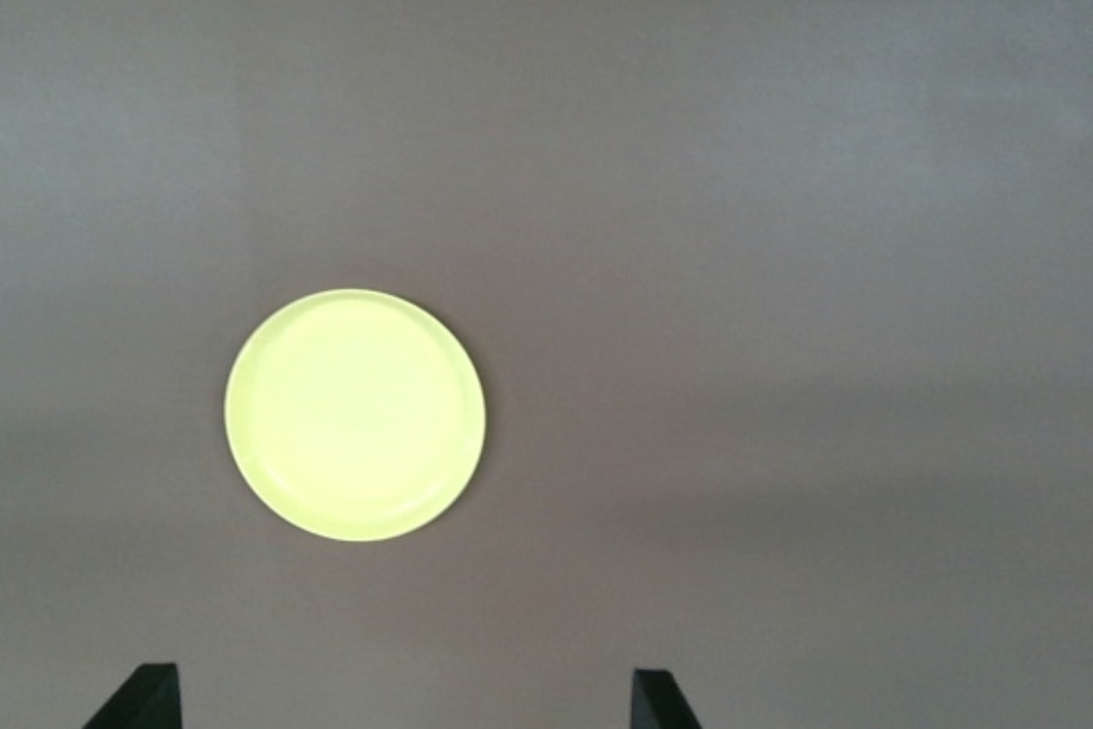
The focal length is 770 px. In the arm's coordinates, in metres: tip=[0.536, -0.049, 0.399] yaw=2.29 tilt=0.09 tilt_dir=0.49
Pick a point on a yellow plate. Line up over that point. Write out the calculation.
Yellow plate: at (355, 407)
Spot straight below the gripper: (454, 381)
Error right in the picture ≈ -0.072 m
Error up in the picture ≈ -0.019 m
Picture right, in the arm's axes = (cos(yaw), sin(yaw)) = (cos(2.29), sin(2.29)) = (-0.659, 0.752)
Picture up, in the arm's axes = (-sin(yaw), cos(yaw)) = (-0.752, -0.659)
Move = error right × picture right + error up × picture up = -0.072 × (-0.659, 0.752) + (-0.019) × (-0.752, -0.659) = (0.062, -0.042) m
Goal = tip + move = (0.536, -0.049) + (0.062, -0.042) = (0.598, -0.091) m
Length of the move = √(0.062² + (-0.042)²) = 0.075 m
Already lined up (within 0.02 m)? 0.075 ≥ 0.02, so no
